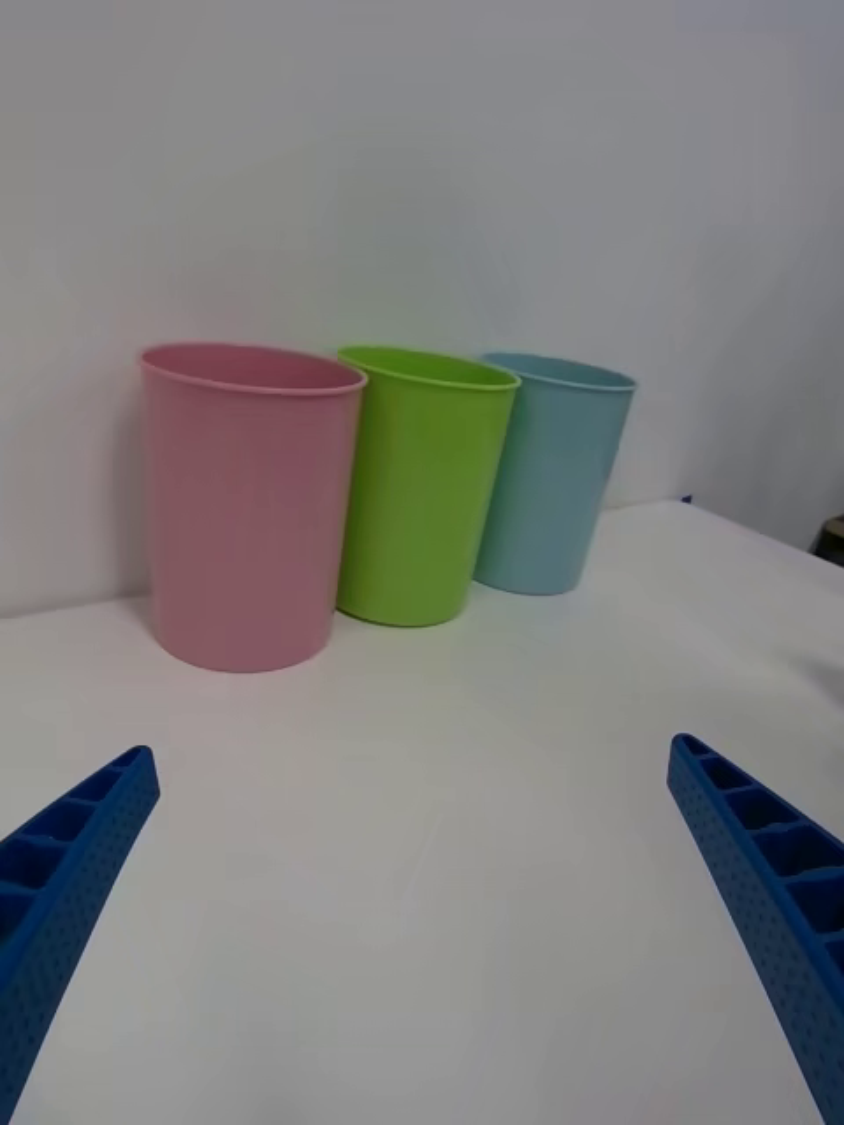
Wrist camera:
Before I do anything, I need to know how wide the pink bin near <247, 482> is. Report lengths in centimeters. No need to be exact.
It measures about 13 centimeters.
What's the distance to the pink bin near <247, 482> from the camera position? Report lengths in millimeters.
I'd estimate 444 millimeters.
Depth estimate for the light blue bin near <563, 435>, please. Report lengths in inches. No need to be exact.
Roughly 24 inches from the viewpoint.
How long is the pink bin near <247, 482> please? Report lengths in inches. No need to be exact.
Roughly 10 inches at its longest.
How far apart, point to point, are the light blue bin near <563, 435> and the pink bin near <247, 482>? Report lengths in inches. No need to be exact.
About 12 inches, straight-line.
